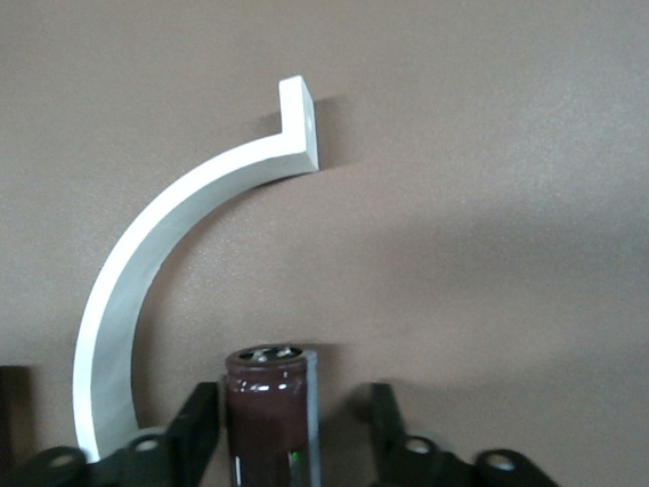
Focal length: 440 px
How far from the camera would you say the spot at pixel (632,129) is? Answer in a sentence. The range from the camera to the spot at pixel (632,129) is 150 millimetres.
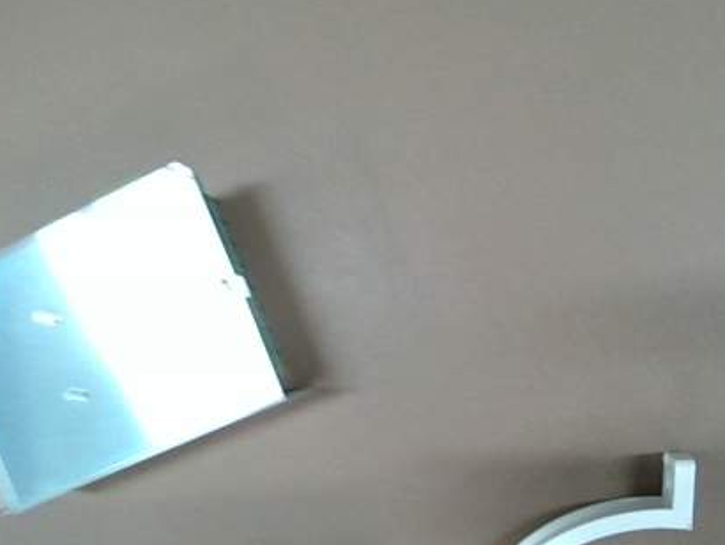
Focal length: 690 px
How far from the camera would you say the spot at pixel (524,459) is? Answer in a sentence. The range from the camera to the spot at pixel (524,459) is 274 millimetres.
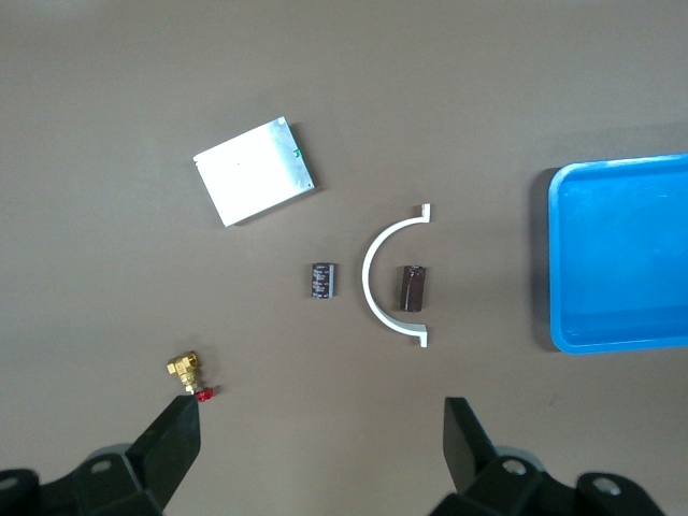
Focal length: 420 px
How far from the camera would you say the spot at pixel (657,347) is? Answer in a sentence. The range from the camera to the spot at pixel (657,347) is 569 millimetres.
